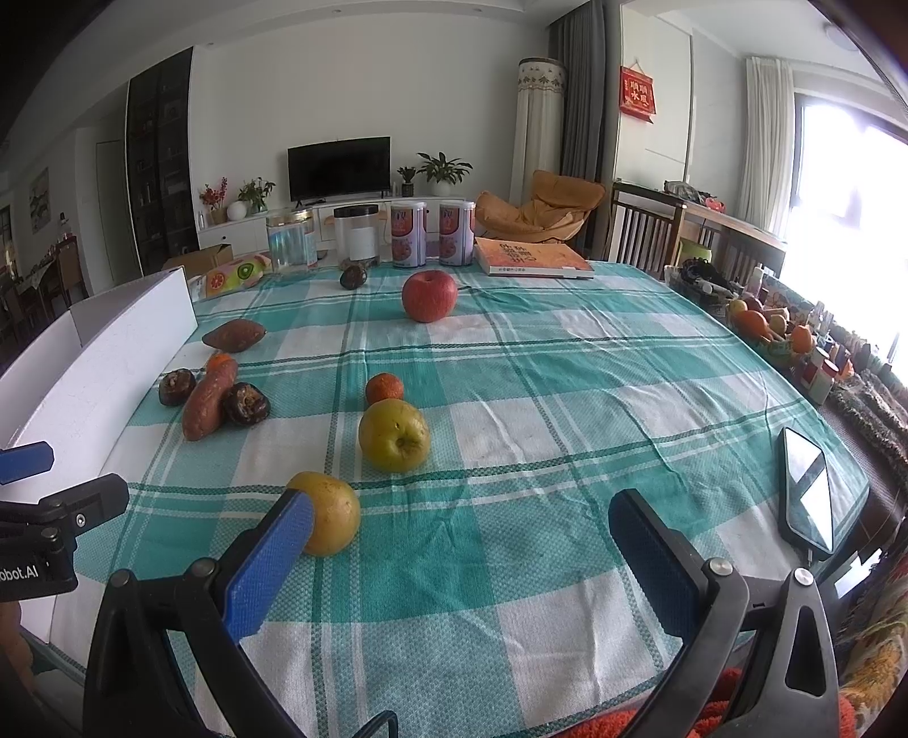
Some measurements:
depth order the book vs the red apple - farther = the book
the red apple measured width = 68 mm
